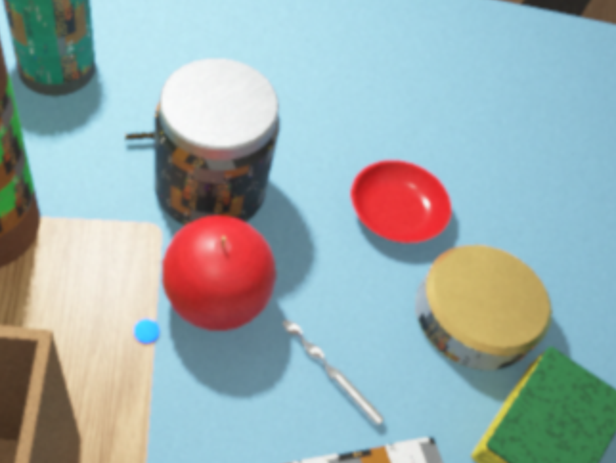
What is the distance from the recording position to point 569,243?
623mm

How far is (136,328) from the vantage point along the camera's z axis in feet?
1.69

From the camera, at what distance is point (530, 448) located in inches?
19.37

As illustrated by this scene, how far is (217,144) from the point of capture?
0.49m

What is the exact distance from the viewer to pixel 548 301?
1.800 feet

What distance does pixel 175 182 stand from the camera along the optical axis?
1.719 feet

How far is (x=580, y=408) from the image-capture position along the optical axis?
20.20 inches

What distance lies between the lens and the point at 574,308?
0.59 meters

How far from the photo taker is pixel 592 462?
19.50 inches
